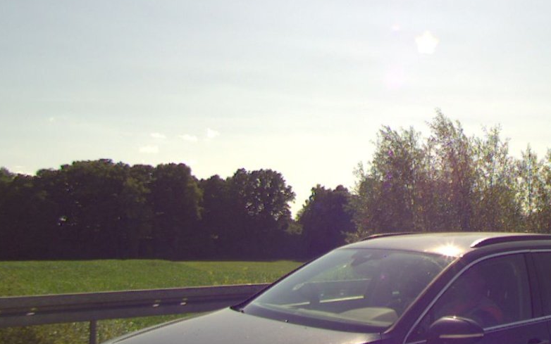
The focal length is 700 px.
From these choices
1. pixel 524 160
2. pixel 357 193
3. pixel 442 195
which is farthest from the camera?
pixel 524 160

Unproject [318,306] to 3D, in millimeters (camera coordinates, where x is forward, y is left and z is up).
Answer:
(4518, -287, -841)

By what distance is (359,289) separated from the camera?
4894 mm

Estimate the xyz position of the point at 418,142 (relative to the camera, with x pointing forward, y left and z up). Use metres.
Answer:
(20.62, -4.32, 0.87)

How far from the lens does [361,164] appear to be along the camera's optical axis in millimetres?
19318

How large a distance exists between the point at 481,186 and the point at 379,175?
3677 millimetres

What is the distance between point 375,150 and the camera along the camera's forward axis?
20150 mm

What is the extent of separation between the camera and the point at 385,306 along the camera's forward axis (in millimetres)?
5037

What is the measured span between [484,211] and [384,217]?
290cm

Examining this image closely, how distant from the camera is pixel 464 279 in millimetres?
5016

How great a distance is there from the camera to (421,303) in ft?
17.6

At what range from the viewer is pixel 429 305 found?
213 inches

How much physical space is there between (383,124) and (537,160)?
6679 millimetres

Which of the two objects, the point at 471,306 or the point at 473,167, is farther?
the point at 473,167

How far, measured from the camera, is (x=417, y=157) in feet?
63.0

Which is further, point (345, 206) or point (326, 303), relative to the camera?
point (345, 206)

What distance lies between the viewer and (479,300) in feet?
15.9

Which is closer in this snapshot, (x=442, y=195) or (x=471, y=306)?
(x=471, y=306)

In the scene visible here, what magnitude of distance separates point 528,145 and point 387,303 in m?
20.1

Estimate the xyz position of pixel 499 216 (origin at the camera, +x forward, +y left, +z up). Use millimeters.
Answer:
(20060, -6696, -1231)

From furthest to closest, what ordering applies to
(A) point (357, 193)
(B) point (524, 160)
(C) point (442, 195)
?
1. (B) point (524, 160)
2. (C) point (442, 195)
3. (A) point (357, 193)

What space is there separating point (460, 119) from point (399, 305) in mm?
15795

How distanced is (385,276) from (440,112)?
16143mm
